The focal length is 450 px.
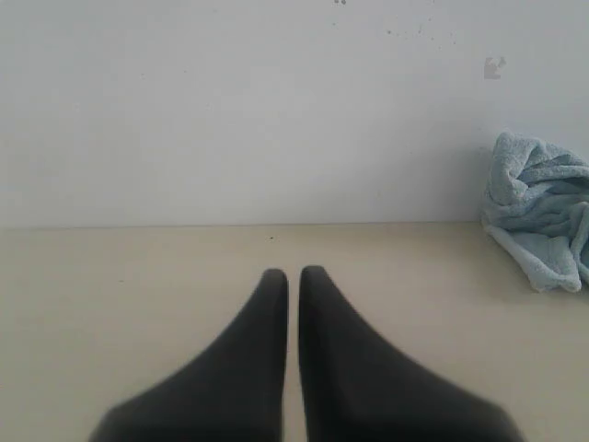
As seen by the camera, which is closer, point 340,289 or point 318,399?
point 318,399

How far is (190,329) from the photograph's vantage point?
1.547 feet

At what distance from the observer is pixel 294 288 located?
109 millimetres

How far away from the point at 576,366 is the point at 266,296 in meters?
0.399

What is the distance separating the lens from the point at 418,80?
640 mm

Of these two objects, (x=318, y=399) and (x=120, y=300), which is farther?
(x=120, y=300)

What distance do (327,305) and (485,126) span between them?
0.649 meters

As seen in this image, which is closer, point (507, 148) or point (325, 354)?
point (325, 354)

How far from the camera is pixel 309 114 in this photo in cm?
65.5

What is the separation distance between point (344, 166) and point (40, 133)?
445 mm

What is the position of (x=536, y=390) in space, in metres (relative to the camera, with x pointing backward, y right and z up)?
(-0.365, 0.194, -0.152)

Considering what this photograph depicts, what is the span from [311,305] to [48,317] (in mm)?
497

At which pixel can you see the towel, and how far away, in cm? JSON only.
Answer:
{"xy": [538, 216], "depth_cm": 61.4}

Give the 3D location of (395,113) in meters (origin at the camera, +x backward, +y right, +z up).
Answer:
(-0.657, 0.149, 0.125)

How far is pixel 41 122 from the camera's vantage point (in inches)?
25.75

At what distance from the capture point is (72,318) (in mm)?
495

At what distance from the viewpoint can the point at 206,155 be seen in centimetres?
67.7

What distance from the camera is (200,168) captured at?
0.685 m
